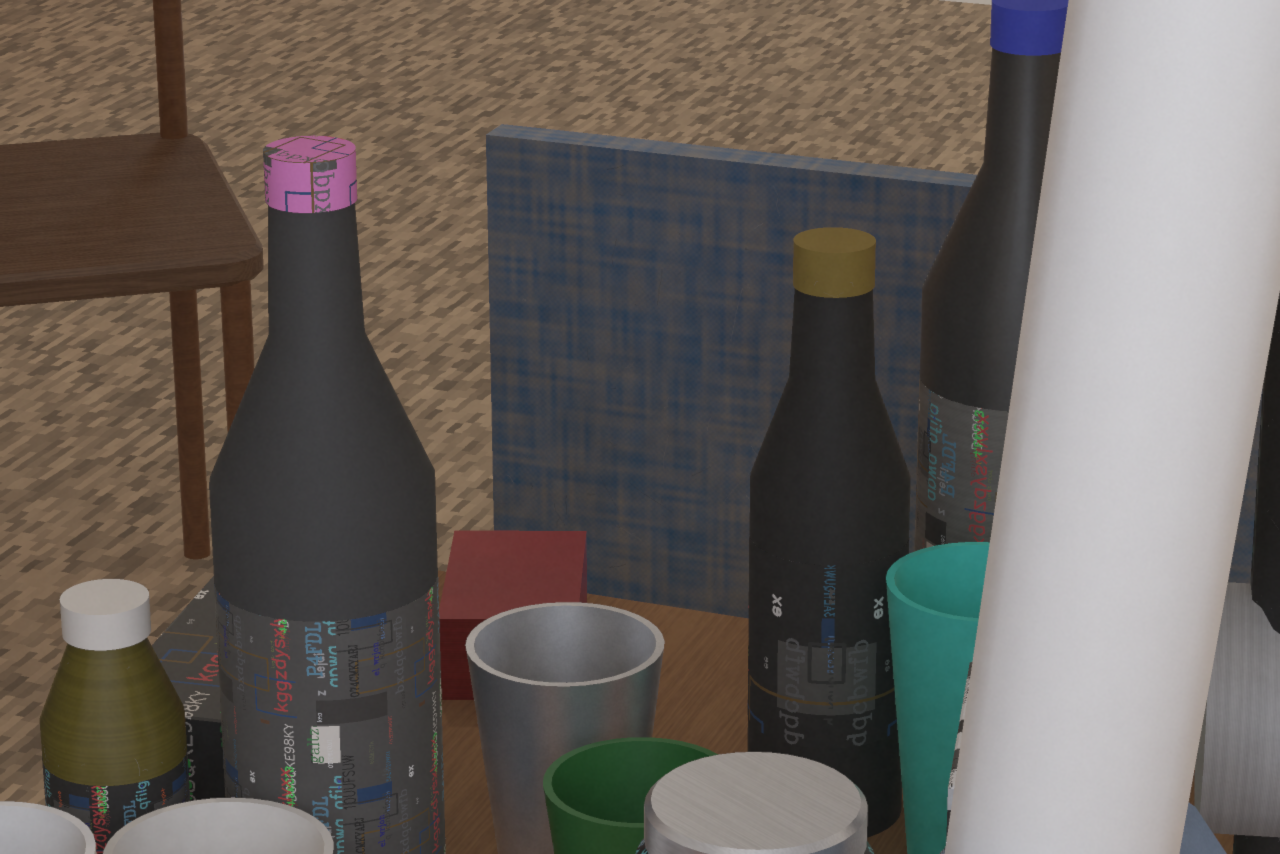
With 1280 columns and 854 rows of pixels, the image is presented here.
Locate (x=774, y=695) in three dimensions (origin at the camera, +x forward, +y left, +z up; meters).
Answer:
(1.283, -0.051, -0.101)

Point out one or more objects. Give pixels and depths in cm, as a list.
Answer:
- cup [555, 711]: 121.9 cm

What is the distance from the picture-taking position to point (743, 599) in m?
1.715

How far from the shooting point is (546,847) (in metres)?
1.247

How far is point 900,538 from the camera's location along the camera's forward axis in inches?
49.85

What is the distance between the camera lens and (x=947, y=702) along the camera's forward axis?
1.228m

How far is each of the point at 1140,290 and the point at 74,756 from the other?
47.2cm

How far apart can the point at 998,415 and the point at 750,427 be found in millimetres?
384

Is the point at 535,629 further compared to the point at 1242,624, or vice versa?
the point at 535,629

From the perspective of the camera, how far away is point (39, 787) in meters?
3.109

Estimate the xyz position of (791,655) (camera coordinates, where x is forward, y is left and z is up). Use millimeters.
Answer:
(1272, -56, -85)

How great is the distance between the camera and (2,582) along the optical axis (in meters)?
3.539

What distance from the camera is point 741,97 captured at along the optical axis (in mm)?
5240

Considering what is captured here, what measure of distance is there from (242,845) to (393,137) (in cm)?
394.1

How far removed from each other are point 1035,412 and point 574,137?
83.5cm

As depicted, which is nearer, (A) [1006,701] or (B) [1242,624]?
(A) [1006,701]

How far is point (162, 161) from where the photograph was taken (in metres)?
3.354

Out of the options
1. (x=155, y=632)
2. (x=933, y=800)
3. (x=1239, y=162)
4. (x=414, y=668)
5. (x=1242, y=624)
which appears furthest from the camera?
(x=155, y=632)
